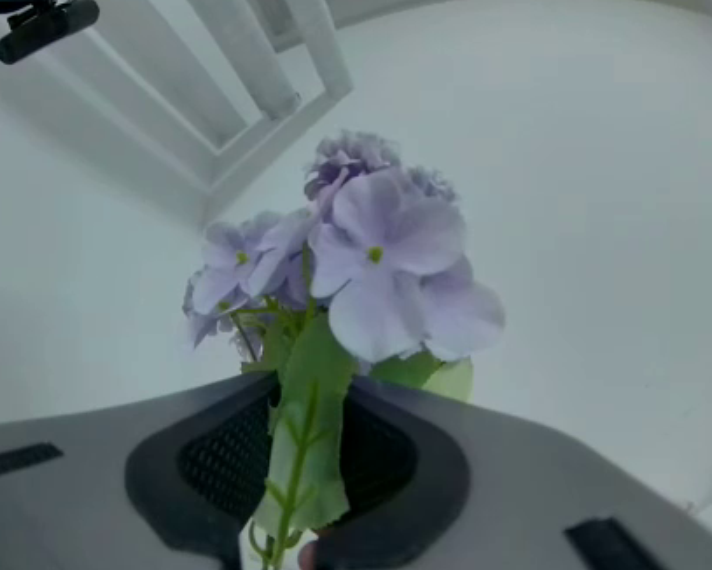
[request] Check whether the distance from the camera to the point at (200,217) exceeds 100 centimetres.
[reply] Nope.
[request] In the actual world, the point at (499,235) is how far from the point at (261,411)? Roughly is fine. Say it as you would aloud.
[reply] Fifty-three centimetres.
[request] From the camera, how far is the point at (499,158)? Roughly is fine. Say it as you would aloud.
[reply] Fifty-three centimetres.
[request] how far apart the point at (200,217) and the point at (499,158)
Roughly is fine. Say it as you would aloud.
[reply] Eighty-four centimetres.
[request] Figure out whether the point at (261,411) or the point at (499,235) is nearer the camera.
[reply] The point at (261,411).
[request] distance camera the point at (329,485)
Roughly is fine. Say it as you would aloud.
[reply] Ten centimetres.
